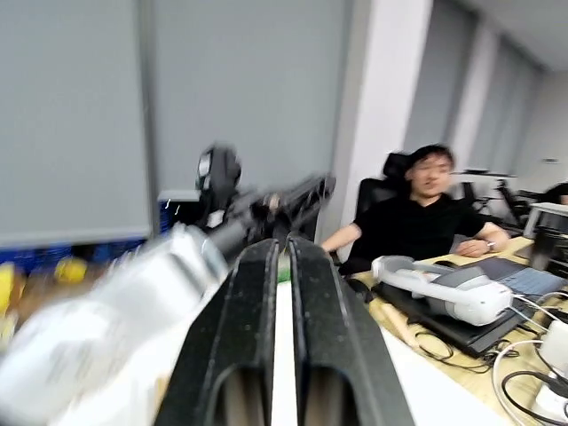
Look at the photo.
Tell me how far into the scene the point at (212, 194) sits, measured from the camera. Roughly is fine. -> 0.21 m
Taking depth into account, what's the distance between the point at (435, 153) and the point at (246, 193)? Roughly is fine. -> 1.25 m
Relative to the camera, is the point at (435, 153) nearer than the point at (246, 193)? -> No
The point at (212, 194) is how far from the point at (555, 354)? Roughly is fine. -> 0.65 m
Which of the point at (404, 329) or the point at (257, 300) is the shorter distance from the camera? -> The point at (257, 300)
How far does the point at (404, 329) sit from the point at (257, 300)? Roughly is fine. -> 0.60 m
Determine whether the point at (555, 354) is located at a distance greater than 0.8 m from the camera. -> No
